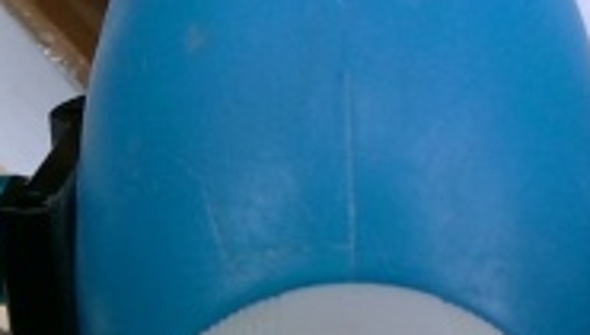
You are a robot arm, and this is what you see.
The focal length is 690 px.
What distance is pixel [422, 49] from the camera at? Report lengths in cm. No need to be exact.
About 7cm.
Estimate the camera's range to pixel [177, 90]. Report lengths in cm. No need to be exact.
About 7cm.
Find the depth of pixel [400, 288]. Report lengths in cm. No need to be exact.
About 7cm.
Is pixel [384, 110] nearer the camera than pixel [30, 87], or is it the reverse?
Pixel [384, 110].
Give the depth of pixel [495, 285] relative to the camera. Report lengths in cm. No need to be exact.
About 7cm.
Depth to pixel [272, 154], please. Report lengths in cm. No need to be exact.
About 7cm.
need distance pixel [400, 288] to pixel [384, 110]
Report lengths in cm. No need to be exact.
About 2cm.
